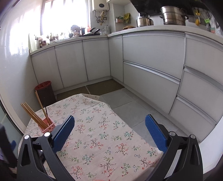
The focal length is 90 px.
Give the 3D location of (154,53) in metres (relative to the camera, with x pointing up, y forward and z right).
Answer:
(0.307, 0.569, 0.359)

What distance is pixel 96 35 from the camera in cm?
113.8

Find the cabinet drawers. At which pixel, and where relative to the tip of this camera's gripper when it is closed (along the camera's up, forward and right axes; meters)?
(153,71), offset (0.211, 0.523, 0.369)

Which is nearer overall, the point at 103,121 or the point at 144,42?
the point at 103,121

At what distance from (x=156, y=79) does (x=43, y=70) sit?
138.6 cm

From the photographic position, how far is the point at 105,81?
4.791ft

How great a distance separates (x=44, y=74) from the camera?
96.2 cm

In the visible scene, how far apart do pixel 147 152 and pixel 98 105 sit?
0.387m

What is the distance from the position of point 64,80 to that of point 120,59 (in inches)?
34.10

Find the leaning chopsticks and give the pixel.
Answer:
(33, 117)

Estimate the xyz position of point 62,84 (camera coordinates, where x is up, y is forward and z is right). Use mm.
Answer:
(117, 1164, -728)

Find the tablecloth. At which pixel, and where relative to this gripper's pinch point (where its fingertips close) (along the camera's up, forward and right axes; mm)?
(104, 125), offset (-125, 265, -27)

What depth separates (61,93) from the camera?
1229 millimetres

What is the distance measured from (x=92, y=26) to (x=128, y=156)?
6.599ft

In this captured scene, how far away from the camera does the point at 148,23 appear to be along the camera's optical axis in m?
0.693

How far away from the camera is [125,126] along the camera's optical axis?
1.237 feet

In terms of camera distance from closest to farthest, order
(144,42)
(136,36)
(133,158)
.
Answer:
1. (133,158)
2. (144,42)
3. (136,36)

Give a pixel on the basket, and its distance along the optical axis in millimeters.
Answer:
(48, 127), 262 millimeters

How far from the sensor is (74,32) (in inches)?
50.25

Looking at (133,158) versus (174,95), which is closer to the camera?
(133,158)

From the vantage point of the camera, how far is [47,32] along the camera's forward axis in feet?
3.502
